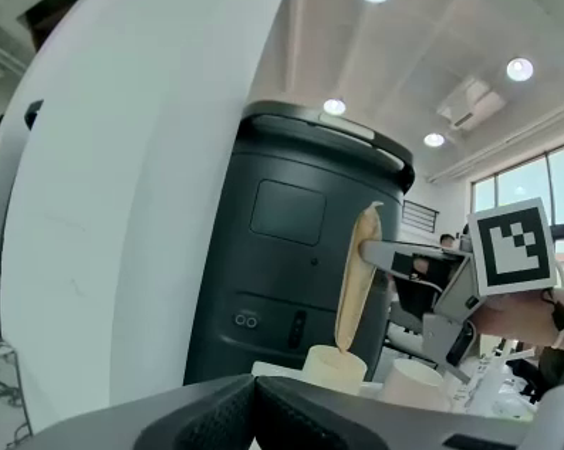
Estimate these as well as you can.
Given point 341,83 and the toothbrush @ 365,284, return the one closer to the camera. the toothbrush @ 365,284
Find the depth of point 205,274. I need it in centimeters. 43.6 cm
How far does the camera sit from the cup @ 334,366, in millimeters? 242 mm
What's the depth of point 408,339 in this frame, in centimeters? 101.8 cm
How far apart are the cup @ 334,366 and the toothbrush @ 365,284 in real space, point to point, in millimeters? 117 mm
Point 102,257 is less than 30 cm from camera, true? yes
